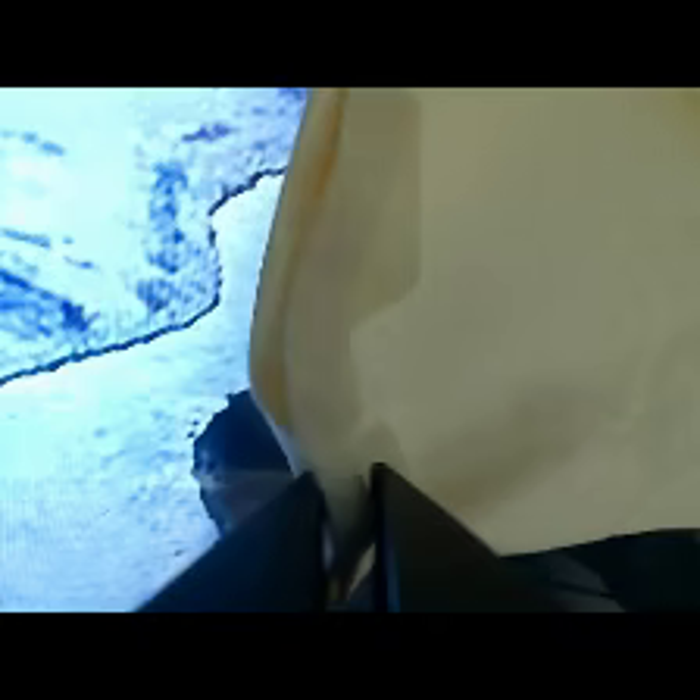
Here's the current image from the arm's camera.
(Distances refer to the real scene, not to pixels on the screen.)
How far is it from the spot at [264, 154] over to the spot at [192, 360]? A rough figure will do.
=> Around 48 mm.
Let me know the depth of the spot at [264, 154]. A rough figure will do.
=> That's 153 mm.
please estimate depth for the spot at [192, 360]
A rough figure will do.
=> It's 168 mm away.
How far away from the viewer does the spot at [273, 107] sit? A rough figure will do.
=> Maybe 152 mm.
